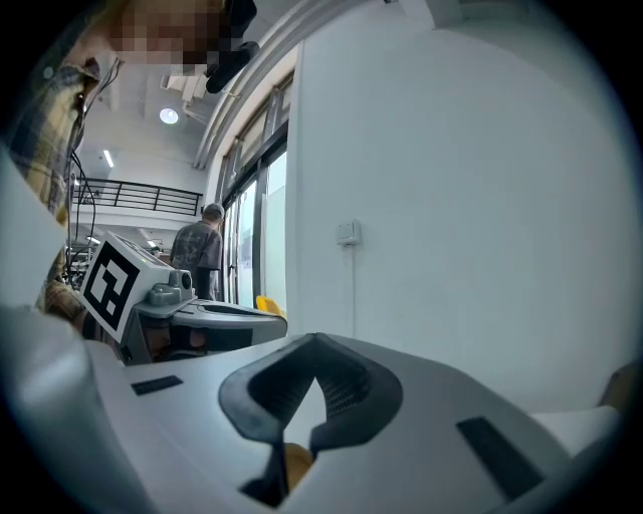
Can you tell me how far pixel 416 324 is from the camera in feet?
1.260

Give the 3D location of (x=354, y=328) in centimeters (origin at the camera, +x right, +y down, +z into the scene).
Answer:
(12.5, 26.2, 52.2)

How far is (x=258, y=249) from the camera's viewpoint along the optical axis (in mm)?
1581

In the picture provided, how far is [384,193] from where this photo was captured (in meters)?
0.474

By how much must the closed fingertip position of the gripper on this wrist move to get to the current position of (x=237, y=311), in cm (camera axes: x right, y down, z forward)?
(-8.3, 0.6, 4.2)

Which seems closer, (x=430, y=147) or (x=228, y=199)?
(x=430, y=147)

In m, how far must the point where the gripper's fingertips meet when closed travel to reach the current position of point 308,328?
0.630

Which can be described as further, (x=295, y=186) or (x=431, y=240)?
(x=295, y=186)

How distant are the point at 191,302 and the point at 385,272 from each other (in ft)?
1.582

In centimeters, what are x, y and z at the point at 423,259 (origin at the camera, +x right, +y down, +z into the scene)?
(29.8, 0.5, 38.8)

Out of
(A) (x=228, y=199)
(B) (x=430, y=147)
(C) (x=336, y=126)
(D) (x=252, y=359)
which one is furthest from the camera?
(A) (x=228, y=199)

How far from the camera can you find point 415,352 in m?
0.371

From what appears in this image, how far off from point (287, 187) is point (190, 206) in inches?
176.04

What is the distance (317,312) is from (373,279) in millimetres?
292

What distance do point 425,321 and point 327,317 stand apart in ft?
1.213

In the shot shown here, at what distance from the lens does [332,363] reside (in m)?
0.088

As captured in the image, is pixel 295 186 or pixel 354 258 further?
pixel 295 186

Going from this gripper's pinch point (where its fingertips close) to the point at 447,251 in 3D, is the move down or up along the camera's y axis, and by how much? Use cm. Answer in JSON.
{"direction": "up", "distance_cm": 7.0}

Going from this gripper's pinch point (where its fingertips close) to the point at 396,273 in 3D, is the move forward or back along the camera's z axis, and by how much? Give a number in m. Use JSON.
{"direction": "forward", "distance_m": 0.334}

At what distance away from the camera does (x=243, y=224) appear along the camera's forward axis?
1947 millimetres

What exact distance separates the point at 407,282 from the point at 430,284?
0.067 m

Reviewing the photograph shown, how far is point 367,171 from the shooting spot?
1.686 feet

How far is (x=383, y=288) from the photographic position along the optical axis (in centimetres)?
46.5

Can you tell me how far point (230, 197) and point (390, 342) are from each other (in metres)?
2.954

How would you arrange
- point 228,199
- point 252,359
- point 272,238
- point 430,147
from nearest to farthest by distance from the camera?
point 252,359 → point 430,147 → point 272,238 → point 228,199

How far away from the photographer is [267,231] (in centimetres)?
156.3

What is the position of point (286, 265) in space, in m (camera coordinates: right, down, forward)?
(-0.169, 0.039, 0.755)
